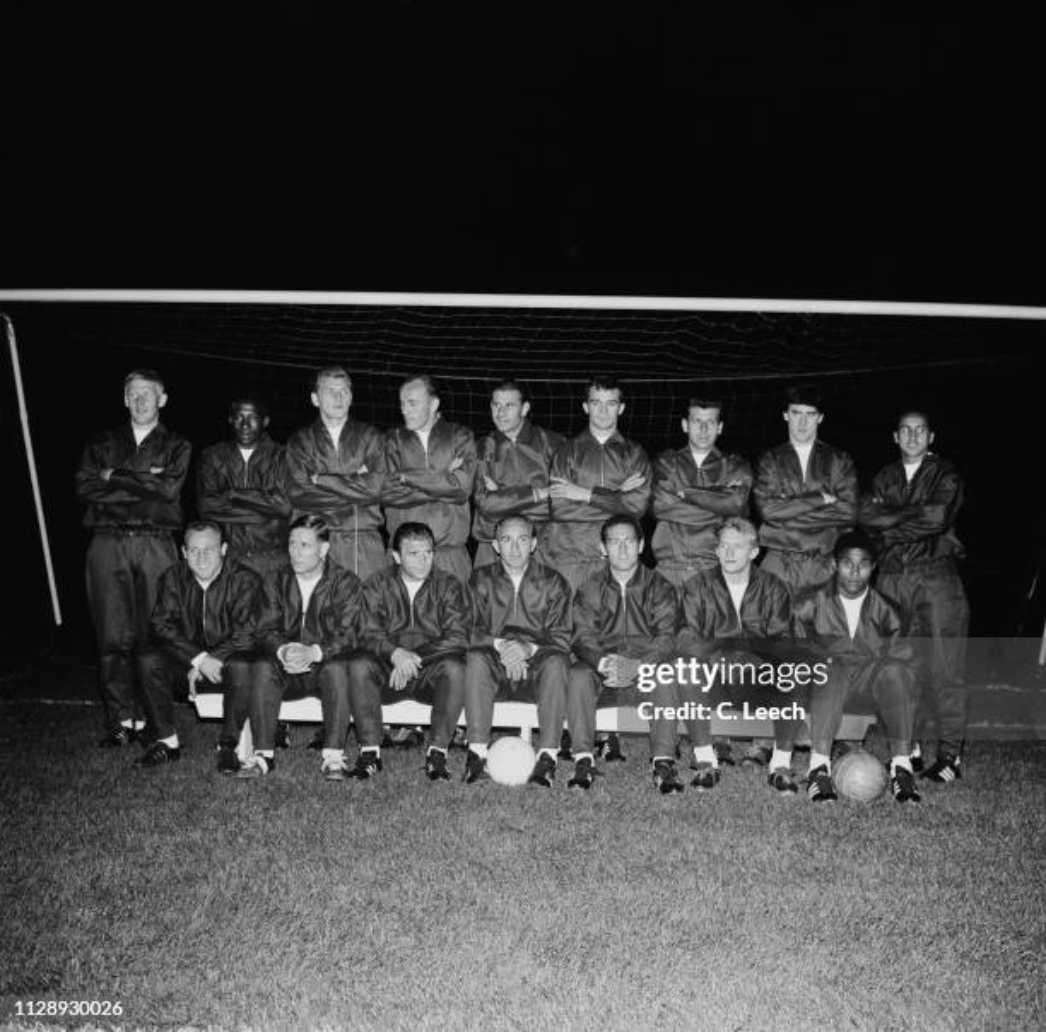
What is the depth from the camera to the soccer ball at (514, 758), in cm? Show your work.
Edges: (510, 735), (510, 787)
True size across the view: about 25.8 cm
Size in the image = 787 - 735 = 52 px
Focal length: about 970 px
Distance = focal length * true size / size in the image = 970 * 25.8 / 52 = 481.3 cm
